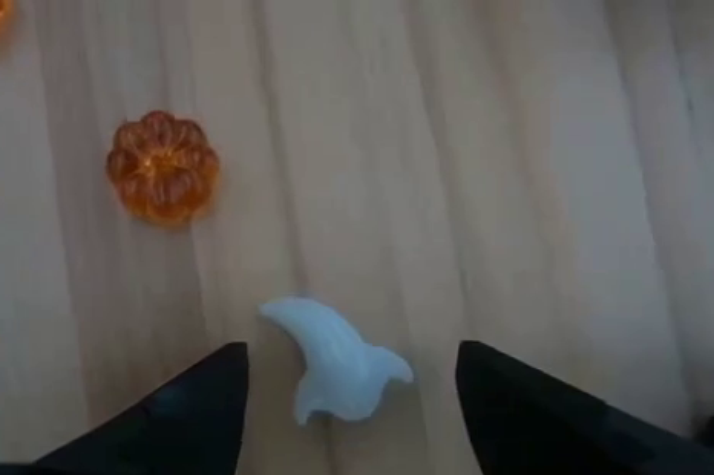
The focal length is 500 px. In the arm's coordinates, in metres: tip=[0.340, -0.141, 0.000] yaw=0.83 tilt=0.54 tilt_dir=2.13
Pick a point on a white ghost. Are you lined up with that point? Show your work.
White ghost: pixel (334, 370)
Going straight down, the gripper lands at: (349, 362)
Offset right in the image ≈ -0.004 m
Offset up in the image ≈ -0.002 m
Image right, in the arm's axes = (cos(yaw), sin(yaw)) = (cos(0.83), sin(0.83)) = (0.675, 0.738)
Image up, in the arm's axes = (-sin(yaw), cos(yaw)) = (-0.738, 0.675)
Move = offset right * image right + offset up * image up = -0.004 * (0.675, 0.738) + (-0.002) * (-0.738, 0.675) = (-0.001, -0.004) m
Goal = tip + move = (0.340, -0.141) + (-0.001, -0.004) = (0.339, -0.145) m
Distance to move = sqrt((-0.001)^2 + (-0.004)^2) = 0.004 m
Lined up (within 0.02 m)? 0.004 < 0.02, so yes
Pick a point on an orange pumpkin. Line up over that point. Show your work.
Orange pumpkin: pixel (161, 163)
Going straight down, the gripper lands at: (349, 362)
Offset right in the image ≈ -0.042 m
Offset up in the image ≈ 0.042 m
Image right, in the arm's axes = (cos(yaw), sin(yaw)) = (cos(0.83), sin(0.83)) = (0.675, 0.738)
Image up, in the arm's axes = (-sin(yaw), cos(yaw)) = (-0.738, 0.675)
Move = offset right * image right + offset up * image up = -0.042 * (0.675, 0.738) + 0.042 * (-0.738, 0.675) = (-0.059, -0.003) m
Goal = tip + move = (0.340, -0.141) + (-0.059, -0.003) = (0.281, -0.144) m
Distance to move = sqrt((-0.059)^2 + (-0.003)^2) = 0.059 m
Lined up already (within 0.02 m)? 0.059 >= 0.02, so no
